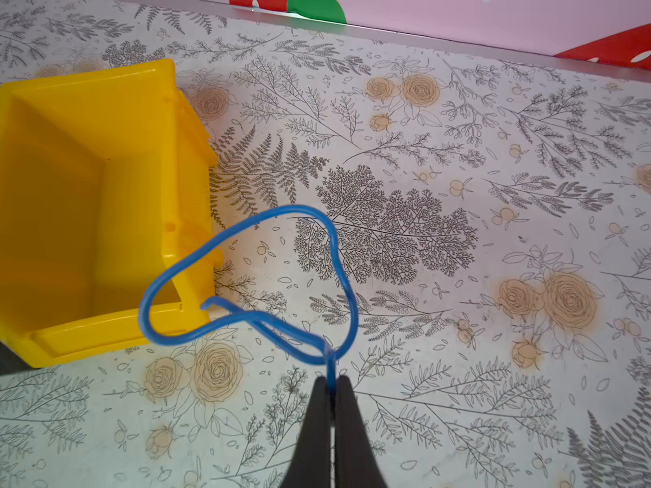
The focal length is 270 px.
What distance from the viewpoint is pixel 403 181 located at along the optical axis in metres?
0.25

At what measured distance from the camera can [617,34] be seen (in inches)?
10.50

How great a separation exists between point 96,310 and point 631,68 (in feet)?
1.88

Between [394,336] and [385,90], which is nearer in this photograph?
[394,336]

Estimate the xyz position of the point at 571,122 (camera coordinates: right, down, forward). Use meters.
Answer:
(0.238, -0.111, 0.254)

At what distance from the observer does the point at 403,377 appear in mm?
204

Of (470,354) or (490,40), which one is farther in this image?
(490,40)

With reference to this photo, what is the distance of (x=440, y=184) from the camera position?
0.800 ft

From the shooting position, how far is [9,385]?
0.22 metres

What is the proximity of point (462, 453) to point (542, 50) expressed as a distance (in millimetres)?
391

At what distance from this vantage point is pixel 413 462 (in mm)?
189

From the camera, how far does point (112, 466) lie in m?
0.20

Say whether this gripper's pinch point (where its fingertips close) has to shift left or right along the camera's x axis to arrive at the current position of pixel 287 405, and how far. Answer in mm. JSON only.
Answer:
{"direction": "left", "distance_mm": 29}

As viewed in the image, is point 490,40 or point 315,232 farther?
point 490,40

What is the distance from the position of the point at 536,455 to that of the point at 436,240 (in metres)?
0.15

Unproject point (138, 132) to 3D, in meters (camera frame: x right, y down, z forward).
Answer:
(-0.159, -0.089, 0.236)

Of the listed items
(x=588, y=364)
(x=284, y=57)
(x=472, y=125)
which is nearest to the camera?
(x=588, y=364)

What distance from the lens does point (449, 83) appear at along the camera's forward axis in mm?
273

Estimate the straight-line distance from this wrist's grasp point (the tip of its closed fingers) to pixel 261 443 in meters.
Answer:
0.14

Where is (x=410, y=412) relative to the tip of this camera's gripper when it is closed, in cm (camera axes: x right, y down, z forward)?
(6.0, 6.5, 10.2)

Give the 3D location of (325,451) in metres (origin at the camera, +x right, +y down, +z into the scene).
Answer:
(0.000, 0.045, 0.065)

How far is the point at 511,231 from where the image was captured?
0.23 metres

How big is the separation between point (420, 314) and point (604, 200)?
19.3 cm

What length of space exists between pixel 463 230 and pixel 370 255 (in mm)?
84

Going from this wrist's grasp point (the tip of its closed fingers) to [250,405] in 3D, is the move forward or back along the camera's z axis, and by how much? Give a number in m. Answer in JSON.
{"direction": "forward", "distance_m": 0.109}

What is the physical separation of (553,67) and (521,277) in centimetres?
22.0

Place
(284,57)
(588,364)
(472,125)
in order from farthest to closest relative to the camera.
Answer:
(284,57) → (472,125) → (588,364)
